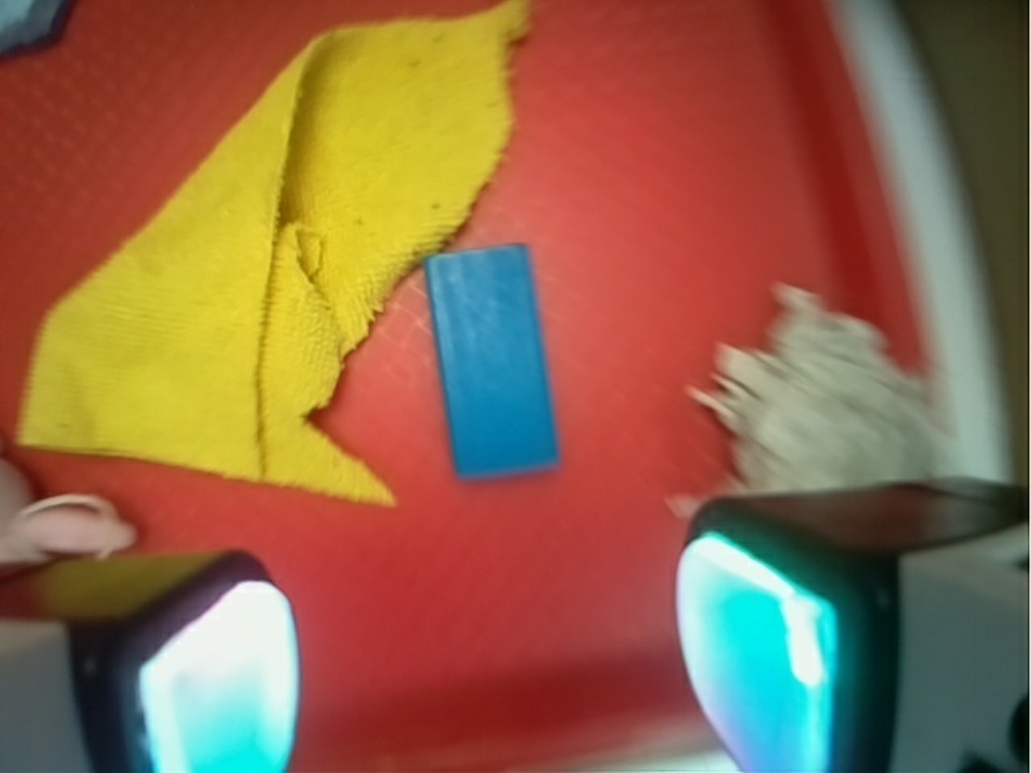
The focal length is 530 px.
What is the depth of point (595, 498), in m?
0.160
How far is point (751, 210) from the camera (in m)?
0.163
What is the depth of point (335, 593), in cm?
15.8
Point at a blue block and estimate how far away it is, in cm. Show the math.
Location: (492, 359)
Endpoints: (475, 250), (509, 476)
Size in the image = √((509 - 475)² + (476 - 250)²) = 229 px
True size ≈ 6.2 cm
Distance = focal length × true size / size in the image = 530 × 6.2 / 229 = 14.3 cm
